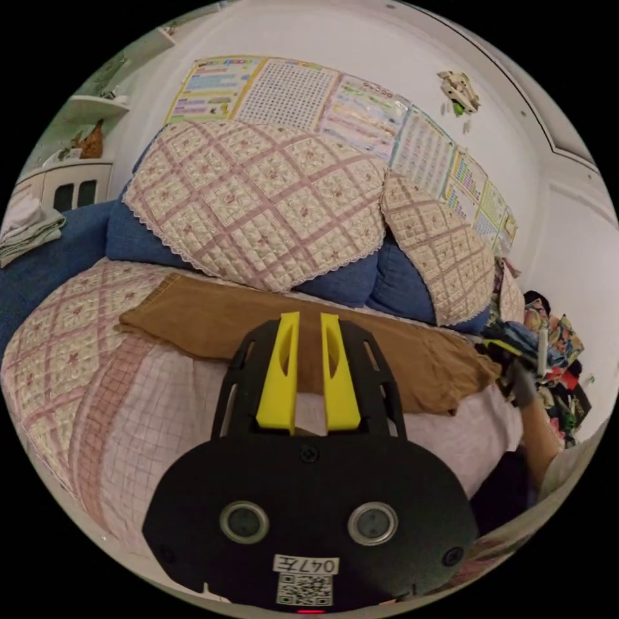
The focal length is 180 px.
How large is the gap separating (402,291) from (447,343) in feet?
1.393

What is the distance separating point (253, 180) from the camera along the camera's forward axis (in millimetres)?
671

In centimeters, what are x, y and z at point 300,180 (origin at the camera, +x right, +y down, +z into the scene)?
(-5.3, -63.0, 72.2)

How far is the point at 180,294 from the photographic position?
581 millimetres

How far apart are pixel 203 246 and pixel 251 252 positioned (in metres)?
0.223

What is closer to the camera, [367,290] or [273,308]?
[273,308]

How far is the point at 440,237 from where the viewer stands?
3.202 feet

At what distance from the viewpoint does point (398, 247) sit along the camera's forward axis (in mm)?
980

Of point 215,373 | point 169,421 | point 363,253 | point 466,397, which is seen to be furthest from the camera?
point 363,253

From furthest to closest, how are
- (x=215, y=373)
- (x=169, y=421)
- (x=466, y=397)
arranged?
1. (x=466, y=397)
2. (x=215, y=373)
3. (x=169, y=421)

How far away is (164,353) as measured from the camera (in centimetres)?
37.5

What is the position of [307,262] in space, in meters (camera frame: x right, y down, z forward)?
(-0.018, -0.236, 0.804)

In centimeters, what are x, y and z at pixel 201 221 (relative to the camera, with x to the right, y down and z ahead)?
(-48.1, -40.7, 64.7)

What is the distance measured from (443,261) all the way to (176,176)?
164.0 cm

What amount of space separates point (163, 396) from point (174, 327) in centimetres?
22.6

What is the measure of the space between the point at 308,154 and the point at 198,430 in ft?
3.702

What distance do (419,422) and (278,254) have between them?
83.1cm

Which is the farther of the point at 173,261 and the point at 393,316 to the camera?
the point at 393,316

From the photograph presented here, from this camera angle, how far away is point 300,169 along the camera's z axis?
0.709 m

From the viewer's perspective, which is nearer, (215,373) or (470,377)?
(215,373)

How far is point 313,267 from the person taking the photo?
0.817 meters

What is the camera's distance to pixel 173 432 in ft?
0.819

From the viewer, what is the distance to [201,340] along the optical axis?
45.1cm
